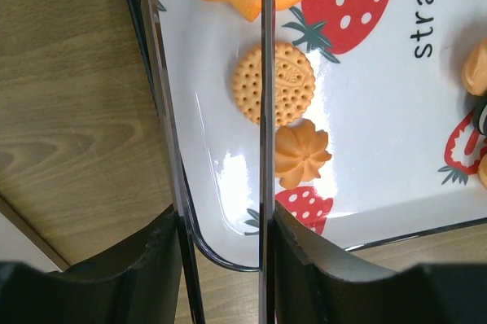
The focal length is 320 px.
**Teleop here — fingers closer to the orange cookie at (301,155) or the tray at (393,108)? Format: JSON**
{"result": "orange cookie"}

